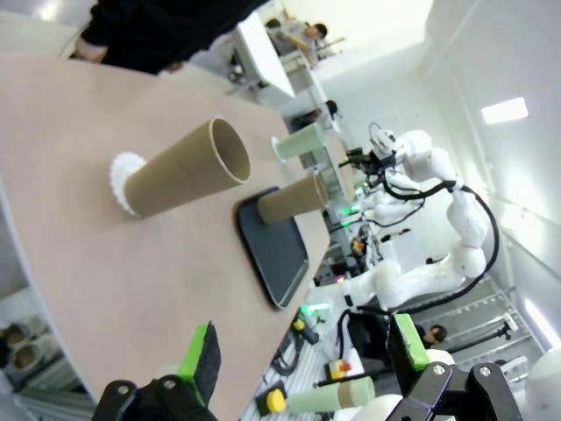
- range to the brown cup at [207, 162] (mm): 337
- the mint green cup at [308, 139] observed depth (mm): 1019
- width of the brown cup at [207, 162] (mm): 71
